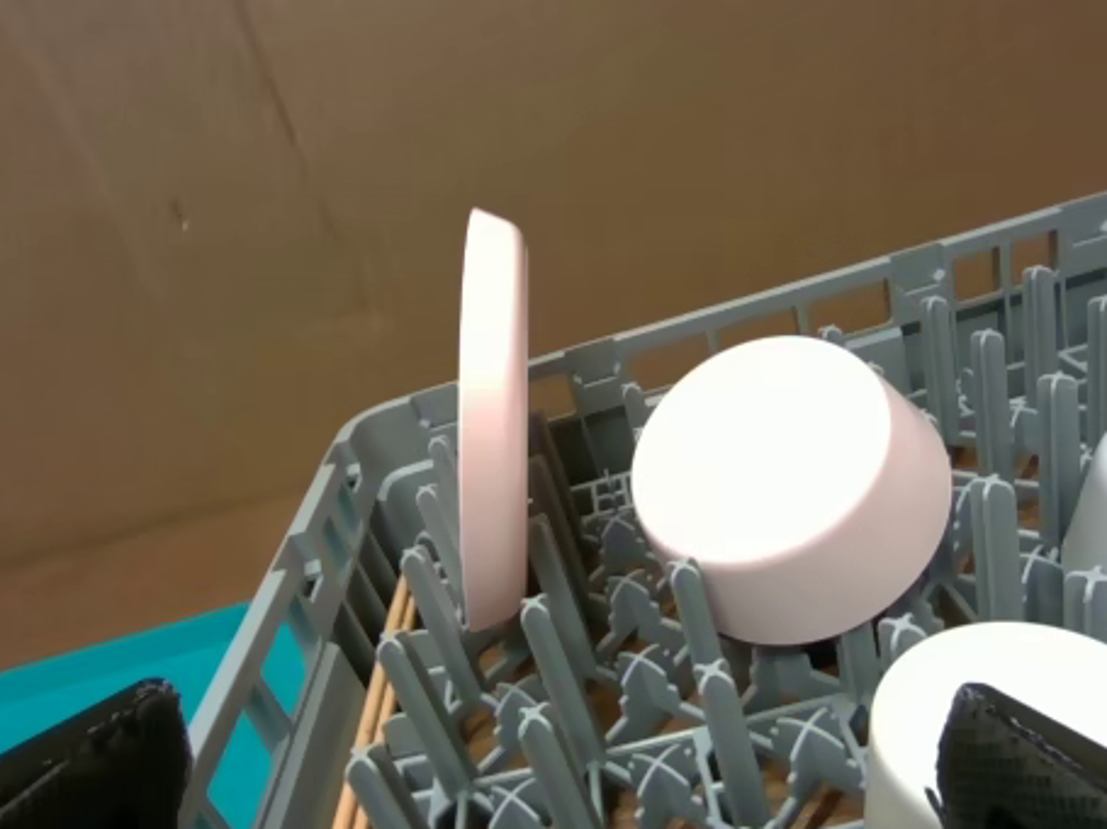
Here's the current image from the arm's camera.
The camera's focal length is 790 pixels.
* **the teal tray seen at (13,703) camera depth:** 0.479 metres
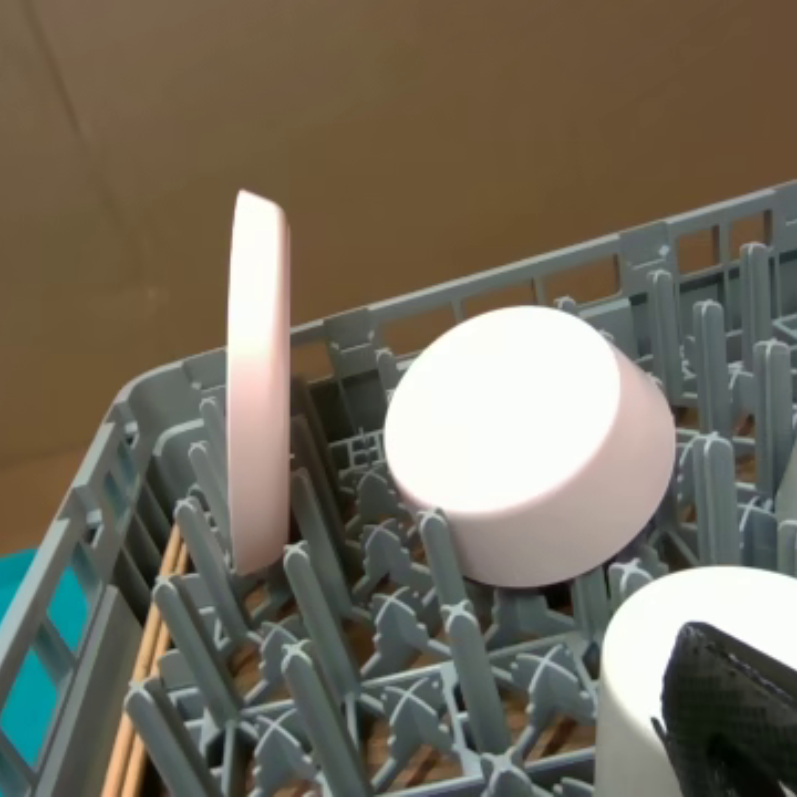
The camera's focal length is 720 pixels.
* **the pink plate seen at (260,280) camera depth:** 0.272 metres
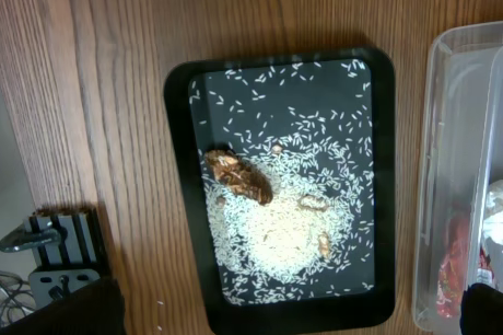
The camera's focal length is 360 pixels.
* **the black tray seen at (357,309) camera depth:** 0.392 metres
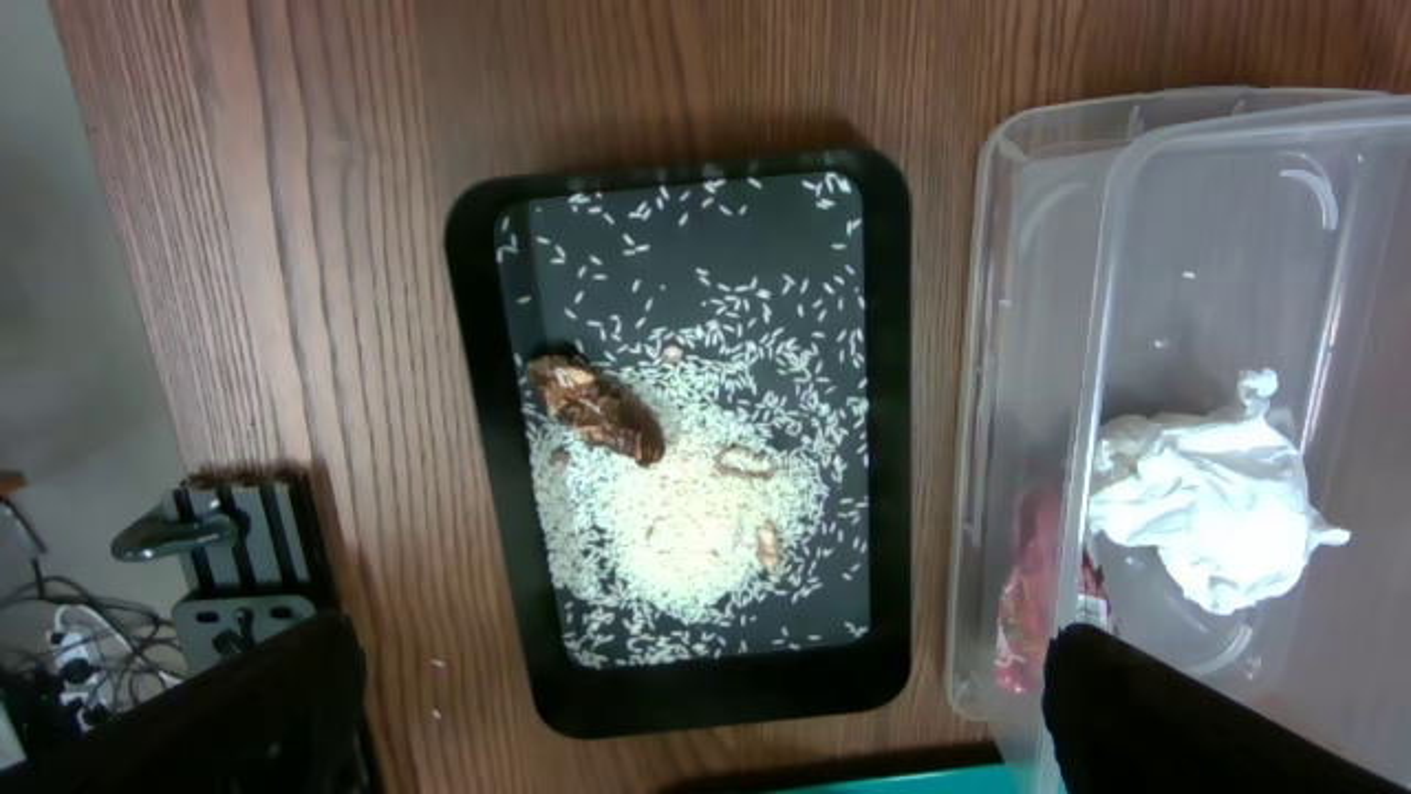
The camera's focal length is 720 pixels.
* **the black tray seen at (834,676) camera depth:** 0.394 metres
